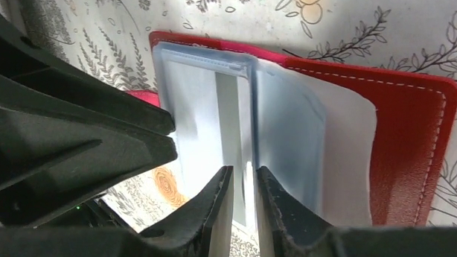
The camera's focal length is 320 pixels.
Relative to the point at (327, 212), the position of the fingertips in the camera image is higher.
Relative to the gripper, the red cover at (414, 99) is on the right.
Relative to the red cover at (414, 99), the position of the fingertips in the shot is lower.
